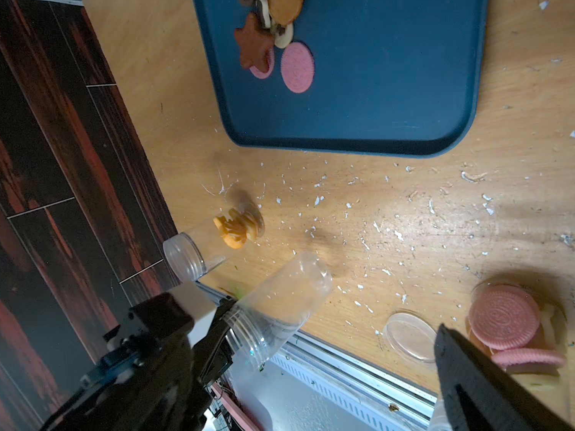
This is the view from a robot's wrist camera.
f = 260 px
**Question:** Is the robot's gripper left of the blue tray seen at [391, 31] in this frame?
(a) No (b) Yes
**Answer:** b

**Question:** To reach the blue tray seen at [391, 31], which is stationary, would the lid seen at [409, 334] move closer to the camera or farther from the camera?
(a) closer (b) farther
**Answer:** a

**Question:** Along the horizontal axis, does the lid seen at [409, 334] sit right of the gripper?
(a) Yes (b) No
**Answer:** a

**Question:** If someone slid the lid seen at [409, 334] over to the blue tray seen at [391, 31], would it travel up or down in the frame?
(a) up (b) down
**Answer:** a

